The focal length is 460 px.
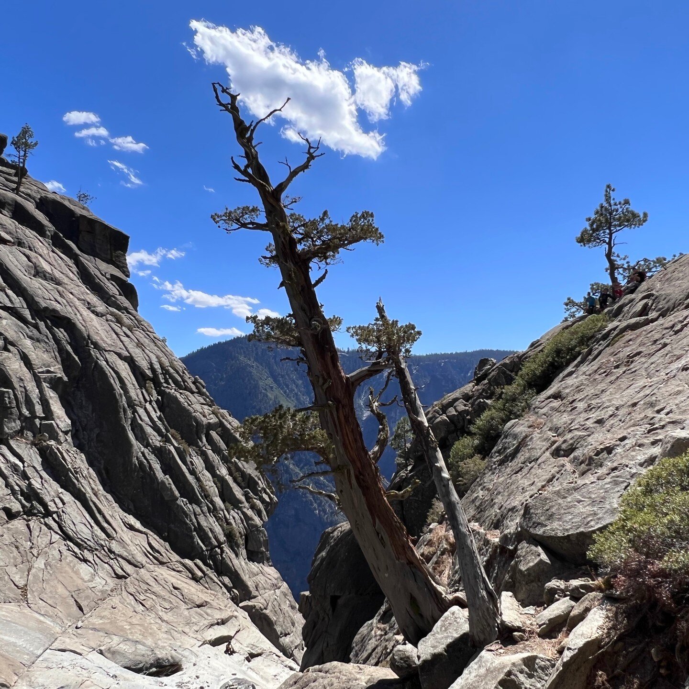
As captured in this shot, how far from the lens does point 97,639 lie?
2380cm

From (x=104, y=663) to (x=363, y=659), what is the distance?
49.3ft

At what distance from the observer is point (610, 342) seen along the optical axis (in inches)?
674

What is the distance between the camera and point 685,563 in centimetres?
462

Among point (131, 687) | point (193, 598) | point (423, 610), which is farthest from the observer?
point (193, 598)

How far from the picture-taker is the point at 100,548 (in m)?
31.1

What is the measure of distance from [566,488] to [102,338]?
43940 millimetres

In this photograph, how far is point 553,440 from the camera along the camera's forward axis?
12.7 m

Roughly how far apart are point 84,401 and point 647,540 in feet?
140

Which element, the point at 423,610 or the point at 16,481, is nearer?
the point at 423,610

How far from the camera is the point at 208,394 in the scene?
171ft

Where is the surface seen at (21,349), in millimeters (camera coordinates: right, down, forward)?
(-25594, 398, 36562)

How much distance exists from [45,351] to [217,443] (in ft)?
57.8

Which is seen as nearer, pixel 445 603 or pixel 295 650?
pixel 445 603

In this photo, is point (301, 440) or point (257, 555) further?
point (257, 555)

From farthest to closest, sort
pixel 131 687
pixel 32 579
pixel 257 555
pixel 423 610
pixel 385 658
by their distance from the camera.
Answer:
pixel 257 555 > pixel 32 579 > pixel 131 687 > pixel 385 658 > pixel 423 610

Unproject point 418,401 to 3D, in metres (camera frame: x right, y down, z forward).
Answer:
(1.80, 1.38, 11.25)

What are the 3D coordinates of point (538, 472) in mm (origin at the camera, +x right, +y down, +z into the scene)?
(4825, 3187, 11438)

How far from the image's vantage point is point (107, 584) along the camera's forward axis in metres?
29.1

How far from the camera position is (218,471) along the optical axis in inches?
1779

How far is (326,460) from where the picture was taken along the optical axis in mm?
10688

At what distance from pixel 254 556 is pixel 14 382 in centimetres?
2559

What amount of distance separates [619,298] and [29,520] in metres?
37.4
